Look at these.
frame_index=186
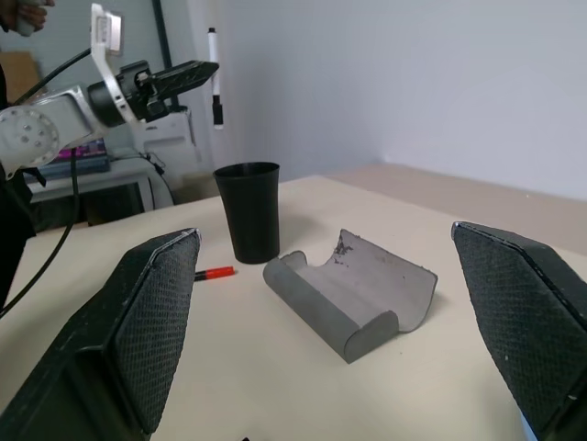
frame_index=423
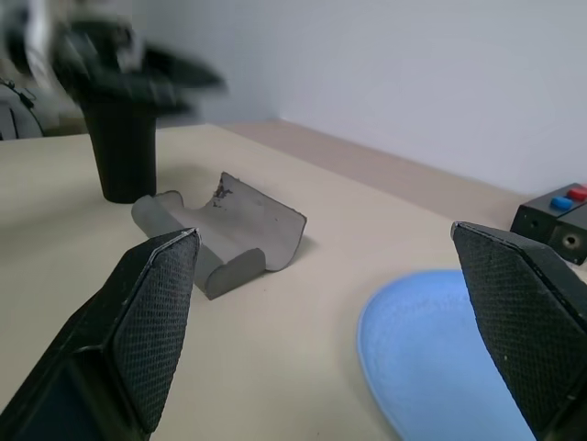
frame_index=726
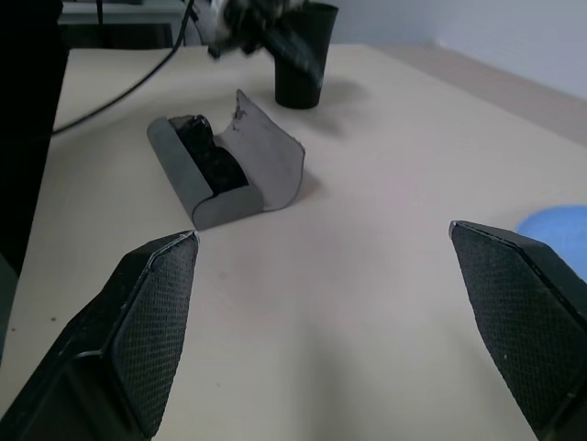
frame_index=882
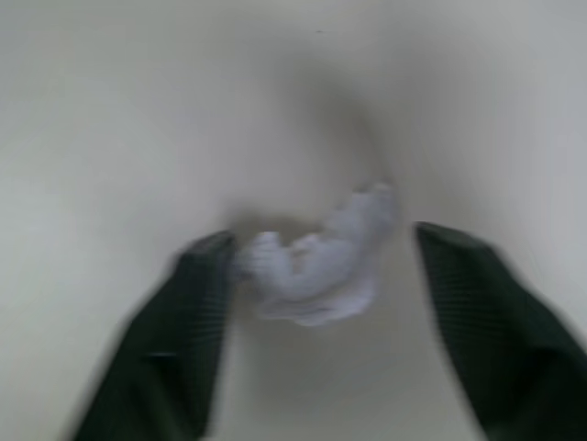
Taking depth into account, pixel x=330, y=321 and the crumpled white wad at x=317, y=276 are 1.3 cm apart.
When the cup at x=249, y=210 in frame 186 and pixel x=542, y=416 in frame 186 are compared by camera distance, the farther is the cup at x=249, y=210 in frame 186.
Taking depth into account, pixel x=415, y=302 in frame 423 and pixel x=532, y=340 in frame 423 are 22.6 cm apart.
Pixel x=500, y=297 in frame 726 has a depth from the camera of 7.8 cm.
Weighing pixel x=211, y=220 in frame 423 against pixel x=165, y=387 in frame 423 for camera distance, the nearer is pixel x=165, y=387 in frame 423.
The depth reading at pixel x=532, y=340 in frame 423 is 6.7 cm.
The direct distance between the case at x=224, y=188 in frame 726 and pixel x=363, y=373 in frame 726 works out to 16.2 cm.
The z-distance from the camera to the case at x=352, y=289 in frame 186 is 37.8 cm.
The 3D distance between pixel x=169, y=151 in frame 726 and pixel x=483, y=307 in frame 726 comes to 29.6 cm.
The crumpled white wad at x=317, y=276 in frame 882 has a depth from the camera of 9.5 cm.
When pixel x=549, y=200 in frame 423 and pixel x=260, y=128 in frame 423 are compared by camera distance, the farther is pixel x=260, y=128 in frame 423.
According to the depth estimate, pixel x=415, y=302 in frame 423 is 28.3 cm from the camera.
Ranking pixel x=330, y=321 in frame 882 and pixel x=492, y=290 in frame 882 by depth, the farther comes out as pixel x=330, y=321 in frame 882.
